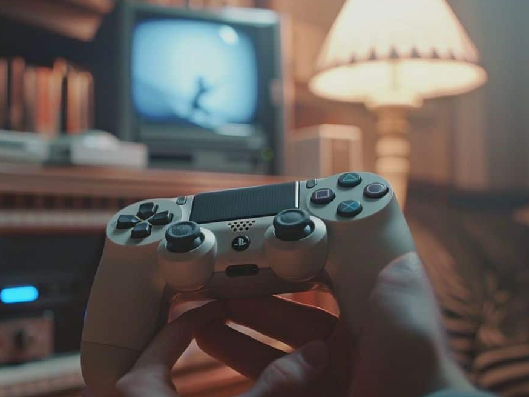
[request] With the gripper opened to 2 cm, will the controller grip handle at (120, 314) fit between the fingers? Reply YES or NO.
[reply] NO
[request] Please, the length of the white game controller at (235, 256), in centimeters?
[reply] Around 15 cm long.
